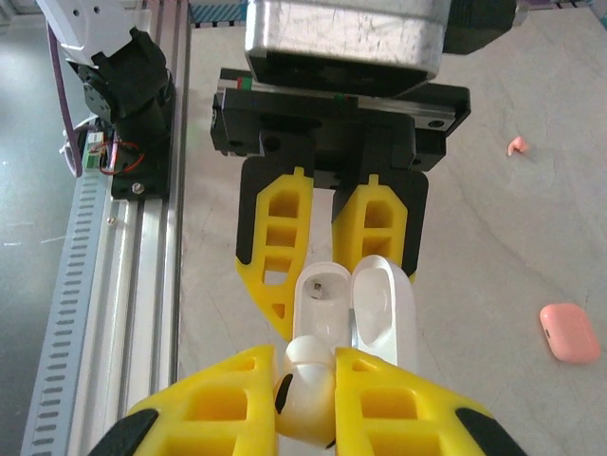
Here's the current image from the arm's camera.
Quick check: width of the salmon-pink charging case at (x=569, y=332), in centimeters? 4.6 centimeters
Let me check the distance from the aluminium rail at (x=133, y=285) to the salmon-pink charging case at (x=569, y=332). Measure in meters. 0.462 meters
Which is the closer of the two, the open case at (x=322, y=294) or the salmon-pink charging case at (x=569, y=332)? the open case
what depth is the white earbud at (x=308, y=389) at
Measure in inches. 3.0 inches
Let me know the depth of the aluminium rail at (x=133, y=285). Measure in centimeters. 41.2 centimeters
